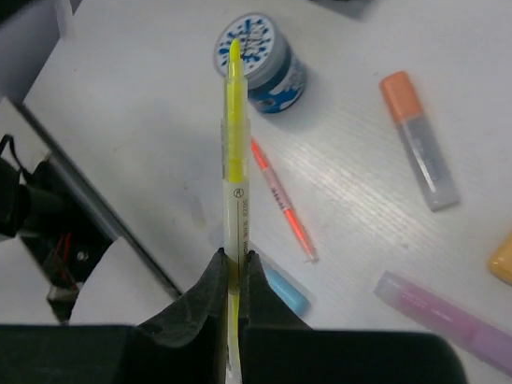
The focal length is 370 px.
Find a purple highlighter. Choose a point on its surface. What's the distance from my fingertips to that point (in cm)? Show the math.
Where the fingertips would meet: at (237, 262), depth ≈ 14.9 cm
Purple highlighter: at (488, 343), depth ≈ 24.4 cm
Ahead = object depth - fingertip depth = 24.4 - 14.9 = 9.5 cm
Right of the fingertips ≈ 16.5 cm
Down from the fingertips ≈ 6.7 cm
Total distance = sqrt(ahead^2 + right^2 + down^2) = sqrt(9.5^2 + 16.5^2 + 6.7^2) = 20.2 cm
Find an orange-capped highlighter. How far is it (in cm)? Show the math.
Pixel: (437, 187)
Edge pixels: (390, 74), (446, 206)
Size in pixels = sqrt((446 - 390)^2 + (206 - 74)^2) = 143 px
Real size ≈ 11.8 cm
Distance = focal length * real size / size in pixels = 370 * 11.8 / 143 = 30.5 cm
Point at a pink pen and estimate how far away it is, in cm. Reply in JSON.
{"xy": [261, 159], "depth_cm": 36.4}
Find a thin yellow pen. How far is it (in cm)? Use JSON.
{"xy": [236, 123], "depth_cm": 12.2}
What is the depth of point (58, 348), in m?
0.033
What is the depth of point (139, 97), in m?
0.472
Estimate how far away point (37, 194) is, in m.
0.441
